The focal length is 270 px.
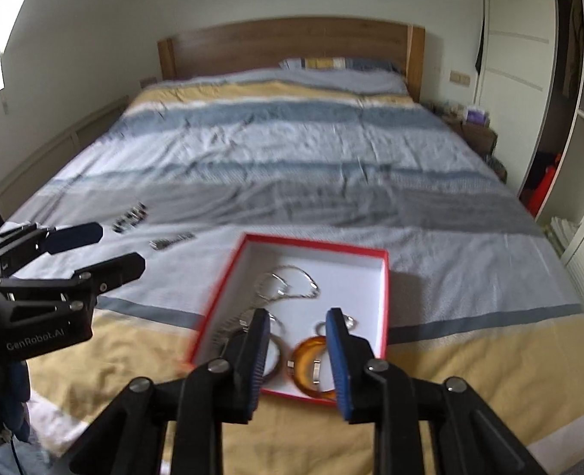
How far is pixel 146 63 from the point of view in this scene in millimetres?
1531

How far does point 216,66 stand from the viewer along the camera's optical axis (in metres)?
1.520

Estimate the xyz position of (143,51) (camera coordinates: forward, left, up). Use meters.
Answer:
(1.453, 1.176, 1.473)

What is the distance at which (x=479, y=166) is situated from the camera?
62.5 centimetres

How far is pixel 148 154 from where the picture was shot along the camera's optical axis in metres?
0.756

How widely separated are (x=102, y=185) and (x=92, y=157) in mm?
363

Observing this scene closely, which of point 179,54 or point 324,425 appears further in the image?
point 179,54

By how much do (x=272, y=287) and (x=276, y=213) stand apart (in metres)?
0.166

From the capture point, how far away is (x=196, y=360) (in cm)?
26.2

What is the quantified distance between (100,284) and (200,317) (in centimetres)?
22.0

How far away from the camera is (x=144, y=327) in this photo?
0.309 meters

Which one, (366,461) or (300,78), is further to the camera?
(300,78)

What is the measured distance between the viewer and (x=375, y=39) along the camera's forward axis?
129.1cm

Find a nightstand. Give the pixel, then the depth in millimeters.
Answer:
[478, 129], 1267 millimeters

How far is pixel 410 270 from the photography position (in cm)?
36.1

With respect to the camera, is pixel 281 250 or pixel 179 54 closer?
pixel 281 250

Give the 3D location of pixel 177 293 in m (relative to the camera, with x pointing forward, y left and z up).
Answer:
(0.354, 0.168, -0.080)

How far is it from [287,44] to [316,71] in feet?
1.147
